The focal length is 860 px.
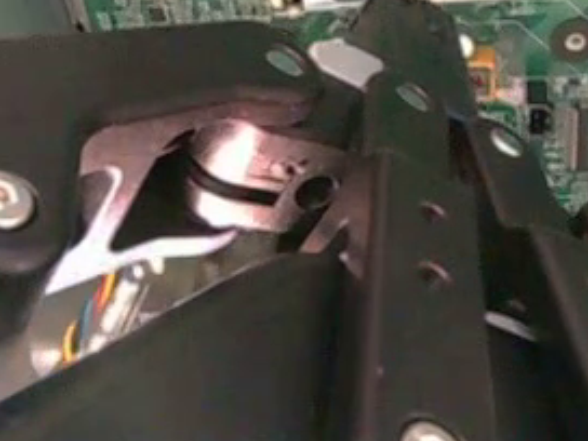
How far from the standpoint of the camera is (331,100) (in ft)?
0.39

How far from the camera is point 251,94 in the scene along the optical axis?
0.10 m

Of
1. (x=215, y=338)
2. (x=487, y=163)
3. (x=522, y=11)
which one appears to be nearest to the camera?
(x=215, y=338)

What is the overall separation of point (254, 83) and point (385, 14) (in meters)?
0.05

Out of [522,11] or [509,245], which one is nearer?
[509,245]

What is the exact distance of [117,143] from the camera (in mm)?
93

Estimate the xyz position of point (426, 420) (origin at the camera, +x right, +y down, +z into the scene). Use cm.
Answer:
(1.0, 1.5, 6.9)

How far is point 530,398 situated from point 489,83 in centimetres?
13.9

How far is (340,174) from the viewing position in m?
0.12

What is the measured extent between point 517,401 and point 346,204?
2.9 cm

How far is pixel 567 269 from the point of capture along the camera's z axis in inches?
3.82

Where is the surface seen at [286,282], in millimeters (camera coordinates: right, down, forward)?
(-1, 6, 87)

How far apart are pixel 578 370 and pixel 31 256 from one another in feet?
0.17

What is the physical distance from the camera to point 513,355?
9.2 cm

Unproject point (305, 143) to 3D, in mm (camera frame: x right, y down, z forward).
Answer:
(2, -10, 112)

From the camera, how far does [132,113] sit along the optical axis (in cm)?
9.2

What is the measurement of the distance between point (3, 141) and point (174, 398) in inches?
1.14

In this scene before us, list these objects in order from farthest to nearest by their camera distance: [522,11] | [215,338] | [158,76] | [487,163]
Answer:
[522,11]
[487,163]
[158,76]
[215,338]

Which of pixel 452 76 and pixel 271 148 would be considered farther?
pixel 452 76

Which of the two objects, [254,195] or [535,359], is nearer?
[535,359]

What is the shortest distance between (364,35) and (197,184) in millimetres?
49

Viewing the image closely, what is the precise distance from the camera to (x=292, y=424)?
2.89 inches

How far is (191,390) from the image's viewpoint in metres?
0.07
